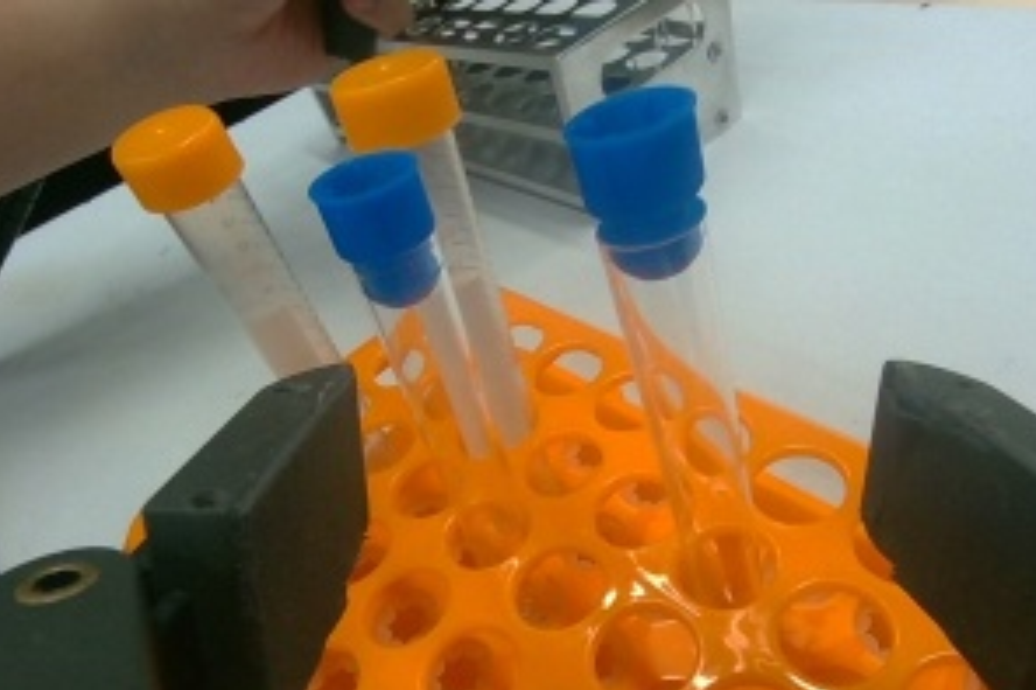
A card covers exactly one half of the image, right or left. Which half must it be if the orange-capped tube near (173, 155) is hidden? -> left
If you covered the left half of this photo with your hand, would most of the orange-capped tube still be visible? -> no
